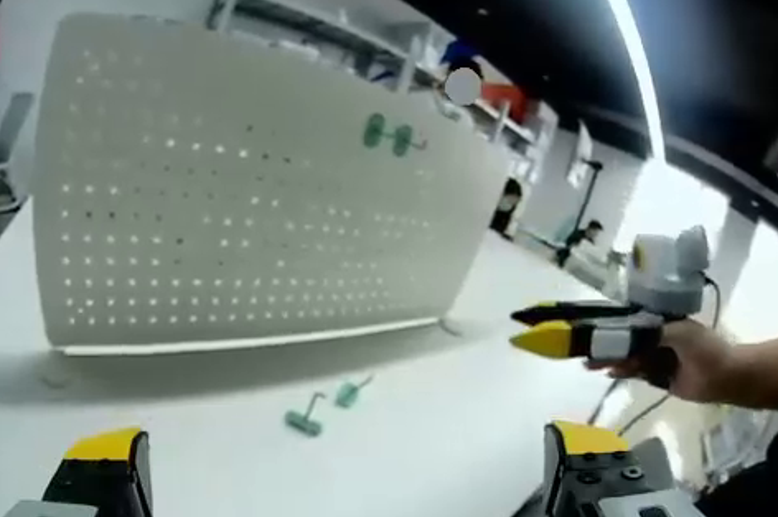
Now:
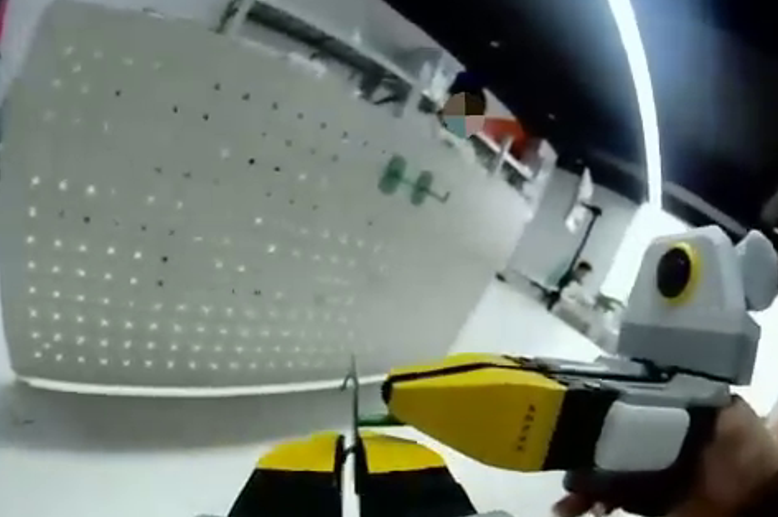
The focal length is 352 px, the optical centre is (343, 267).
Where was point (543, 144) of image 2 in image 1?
[542, 106]
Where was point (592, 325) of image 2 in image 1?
[607, 282]
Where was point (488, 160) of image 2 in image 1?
[489, 126]
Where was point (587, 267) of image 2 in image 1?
[598, 226]
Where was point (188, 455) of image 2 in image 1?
[215, 413]
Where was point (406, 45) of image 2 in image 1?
[392, 20]
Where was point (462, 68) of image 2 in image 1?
[452, 38]
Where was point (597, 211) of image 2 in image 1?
[598, 166]
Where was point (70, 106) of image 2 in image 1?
[87, 118]
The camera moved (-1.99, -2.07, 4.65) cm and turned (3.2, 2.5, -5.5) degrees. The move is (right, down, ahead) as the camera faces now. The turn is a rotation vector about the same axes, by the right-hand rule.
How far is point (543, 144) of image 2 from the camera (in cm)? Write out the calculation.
Match in image 1: (542, 106)
Lens distortion: too large to triangulate
Depth by eye ≈ 427.2 cm
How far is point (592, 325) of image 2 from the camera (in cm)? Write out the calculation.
Match in image 1: (607, 282)
Lens distortion: too large to triangulate
Depth by eye ≈ 259.9 cm
